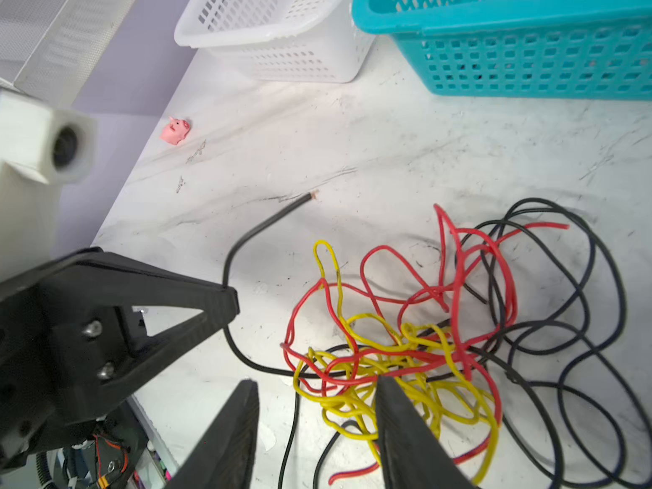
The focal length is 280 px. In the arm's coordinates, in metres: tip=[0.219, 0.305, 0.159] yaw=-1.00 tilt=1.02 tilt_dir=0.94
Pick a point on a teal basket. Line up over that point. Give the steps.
Teal basket: pixel (516, 41)
Going straight down, the gripper lands at: (408, 382)
Error right in the image ~ 0.109 m
Error up in the image ~ 0.176 m
Image right, in the arm's axes = (cos(yaw), sin(yaw)) = (cos(-1.00), sin(-1.00)) = (0.540, -0.841)
Image up, in the arm's axes = (-sin(yaw), cos(yaw)) = (0.841, 0.540)
Move = error right * image right + error up * image up = 0.109 * (0.540, -0.841) + 0.176 * (0.841, 0.540) = (0.207, 0.003) m
New position = tip + move = (0.219, 0.305) + (0.207, 0.003) = (0.426, 0.308) m
Length of the move = sqrt(0.207**2 + 0.003**2) = 0.207 m
Lined up already (within 0.02 m)? 0.207 >= 0.02, so no
